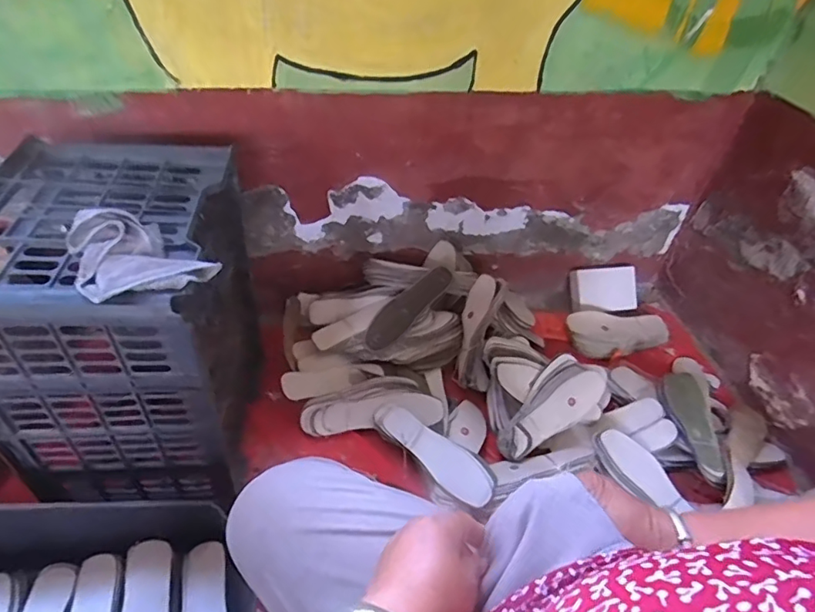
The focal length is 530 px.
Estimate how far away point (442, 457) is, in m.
0.91
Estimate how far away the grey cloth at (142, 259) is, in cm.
55.1
